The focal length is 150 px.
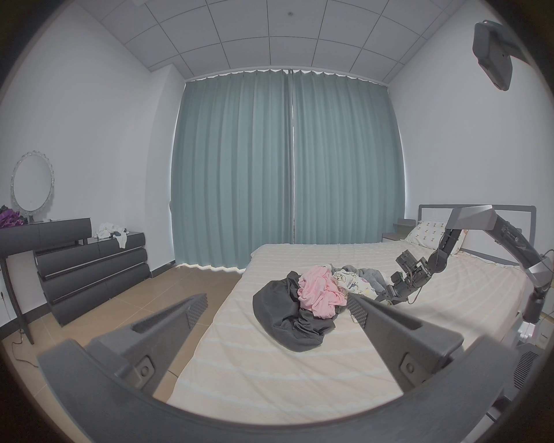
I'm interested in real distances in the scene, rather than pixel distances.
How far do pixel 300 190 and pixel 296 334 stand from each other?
5.259 ft

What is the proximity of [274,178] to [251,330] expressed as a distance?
161.1 cm

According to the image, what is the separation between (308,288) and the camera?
47.2 centimetres

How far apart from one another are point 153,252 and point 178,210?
0.639 meters

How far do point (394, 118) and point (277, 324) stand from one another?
2930 mm

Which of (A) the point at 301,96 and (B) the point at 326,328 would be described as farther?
(A) the point at 301,96

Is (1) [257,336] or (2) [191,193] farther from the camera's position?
(2) [191,193]

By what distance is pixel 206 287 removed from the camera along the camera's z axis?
1.401 m

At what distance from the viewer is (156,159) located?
1458 mm

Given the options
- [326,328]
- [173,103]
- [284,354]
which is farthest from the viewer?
[173,103]

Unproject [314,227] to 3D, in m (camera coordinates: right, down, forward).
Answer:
(0.478, 0.074, 1.800)

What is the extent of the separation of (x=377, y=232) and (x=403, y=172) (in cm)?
98.9

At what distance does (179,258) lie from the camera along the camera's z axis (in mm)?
1869

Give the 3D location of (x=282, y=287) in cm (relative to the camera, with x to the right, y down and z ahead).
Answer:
(2.3, 24.3, 51.9)

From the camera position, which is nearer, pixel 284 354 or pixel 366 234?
pixel 284 354

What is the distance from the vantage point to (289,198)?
1.778 m

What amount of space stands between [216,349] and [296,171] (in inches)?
69.75

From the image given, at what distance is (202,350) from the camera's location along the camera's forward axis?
28.8cm

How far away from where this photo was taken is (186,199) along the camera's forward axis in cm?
179.8

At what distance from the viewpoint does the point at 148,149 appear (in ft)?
4.286

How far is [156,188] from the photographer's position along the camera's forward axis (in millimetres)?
1521

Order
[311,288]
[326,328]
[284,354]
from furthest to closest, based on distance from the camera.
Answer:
[311,288] > [326,328] > [284,354]

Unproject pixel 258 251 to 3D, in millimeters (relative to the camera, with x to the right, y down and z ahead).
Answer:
(-150, 272, 1312)
